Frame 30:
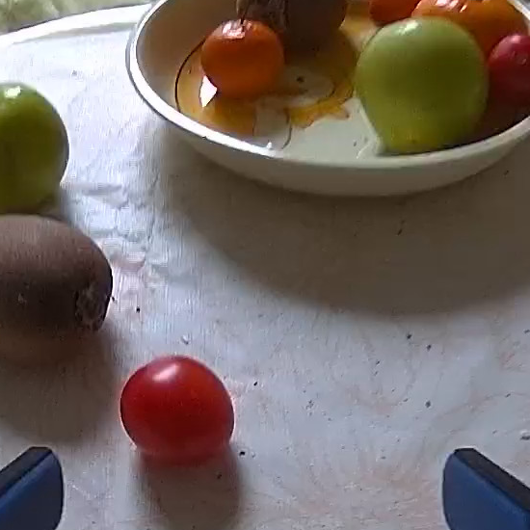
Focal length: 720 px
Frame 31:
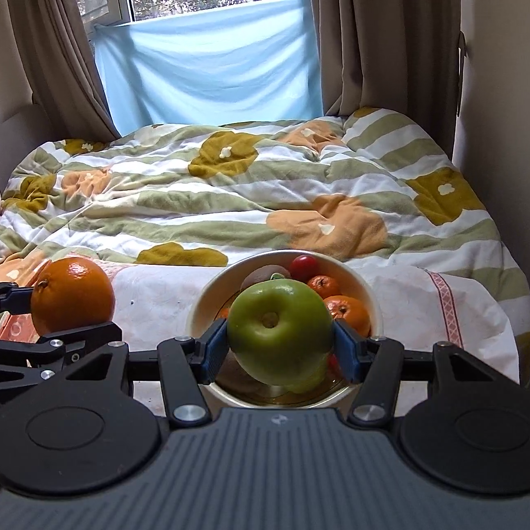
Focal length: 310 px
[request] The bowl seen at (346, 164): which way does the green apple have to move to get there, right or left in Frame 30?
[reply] right
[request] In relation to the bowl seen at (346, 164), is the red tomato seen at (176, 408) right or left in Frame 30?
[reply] left
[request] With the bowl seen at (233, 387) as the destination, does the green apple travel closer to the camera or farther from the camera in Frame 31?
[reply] farther
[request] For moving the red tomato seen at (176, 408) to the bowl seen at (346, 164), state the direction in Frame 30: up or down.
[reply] up
